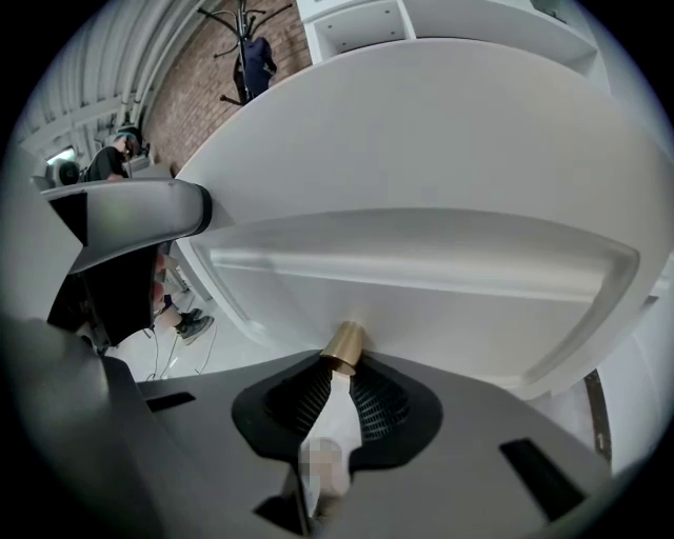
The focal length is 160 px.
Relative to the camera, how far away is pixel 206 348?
784mm

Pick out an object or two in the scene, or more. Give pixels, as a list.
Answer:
- small brass knob (342, 345)

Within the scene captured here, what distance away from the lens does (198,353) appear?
0.759 m

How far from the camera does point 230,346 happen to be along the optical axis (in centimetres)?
78.5

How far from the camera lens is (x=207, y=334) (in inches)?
34.96

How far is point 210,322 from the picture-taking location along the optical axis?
978 millimetres
